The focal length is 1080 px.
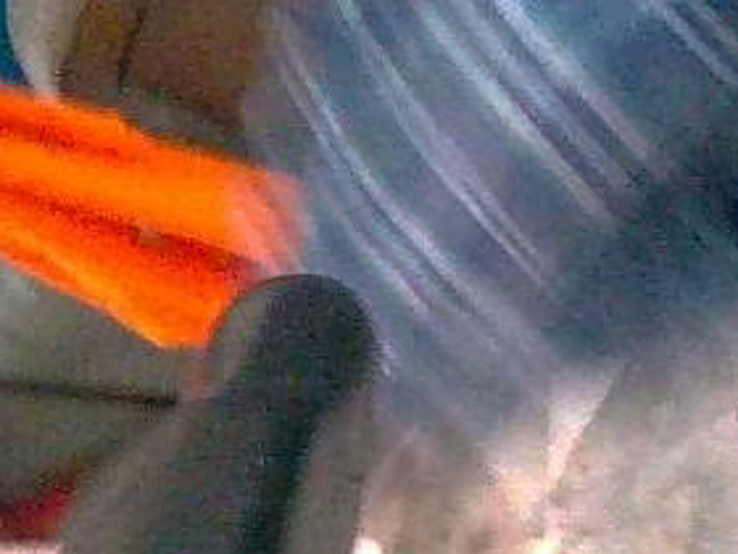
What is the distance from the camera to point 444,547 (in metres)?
1.070

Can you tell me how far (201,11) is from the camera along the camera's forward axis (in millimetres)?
881

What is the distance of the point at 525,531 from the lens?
3.261ft

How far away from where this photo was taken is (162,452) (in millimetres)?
72

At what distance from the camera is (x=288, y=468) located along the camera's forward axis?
0.226ft

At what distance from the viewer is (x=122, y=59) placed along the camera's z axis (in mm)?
908

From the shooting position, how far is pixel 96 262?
0.675m

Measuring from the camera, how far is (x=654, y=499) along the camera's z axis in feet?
2.931

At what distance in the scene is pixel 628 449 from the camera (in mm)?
929
